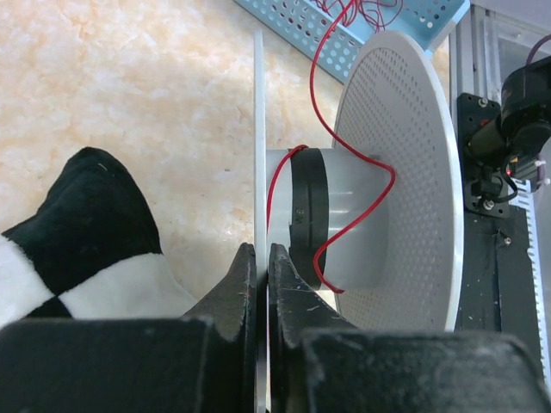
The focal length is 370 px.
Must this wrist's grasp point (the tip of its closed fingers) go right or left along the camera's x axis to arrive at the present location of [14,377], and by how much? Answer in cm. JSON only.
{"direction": "left", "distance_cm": 1.8}

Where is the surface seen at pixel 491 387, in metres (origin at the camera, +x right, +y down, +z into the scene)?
(0.018, 0.015, 0.031)

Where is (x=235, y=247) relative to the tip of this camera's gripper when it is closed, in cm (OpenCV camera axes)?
(-4.2, 2.7, 27.2)

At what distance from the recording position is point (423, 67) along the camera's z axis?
0.142 metres

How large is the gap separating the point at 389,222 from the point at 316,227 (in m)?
0.034

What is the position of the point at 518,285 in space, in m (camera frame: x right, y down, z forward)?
(0.314, 0.102, 0.486)

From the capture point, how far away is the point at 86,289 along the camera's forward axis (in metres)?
0.227

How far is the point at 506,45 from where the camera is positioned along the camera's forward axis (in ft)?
2.159

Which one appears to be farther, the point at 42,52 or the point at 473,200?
the point at 473,200

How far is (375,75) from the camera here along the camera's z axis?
0.186m

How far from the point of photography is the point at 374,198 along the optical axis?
0.180 metres

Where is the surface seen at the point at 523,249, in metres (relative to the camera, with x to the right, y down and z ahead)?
(0.334, 0.059, 0.507)

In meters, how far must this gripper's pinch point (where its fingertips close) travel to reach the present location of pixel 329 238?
0.041

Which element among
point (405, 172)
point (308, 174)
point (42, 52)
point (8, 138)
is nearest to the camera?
point (405, 172)

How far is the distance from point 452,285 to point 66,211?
0.835 ft

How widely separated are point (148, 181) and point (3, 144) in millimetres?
162

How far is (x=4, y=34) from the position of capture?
1.462 feet

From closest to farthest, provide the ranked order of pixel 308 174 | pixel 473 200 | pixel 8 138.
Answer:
1. pixel 308 174
2. pixel 8 138
3. pixel 473 200

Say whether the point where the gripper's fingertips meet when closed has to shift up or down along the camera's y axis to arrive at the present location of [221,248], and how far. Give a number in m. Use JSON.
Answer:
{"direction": "down", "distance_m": 0.028}

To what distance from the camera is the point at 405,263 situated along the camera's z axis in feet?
0.516

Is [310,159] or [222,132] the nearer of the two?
[310,159]

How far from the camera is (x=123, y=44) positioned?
0.481m

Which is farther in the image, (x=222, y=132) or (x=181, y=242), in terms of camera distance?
(x=222, y=132)

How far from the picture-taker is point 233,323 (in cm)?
7.4

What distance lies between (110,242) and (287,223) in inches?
5.96

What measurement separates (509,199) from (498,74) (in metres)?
0.248

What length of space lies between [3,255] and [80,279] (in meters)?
0.055
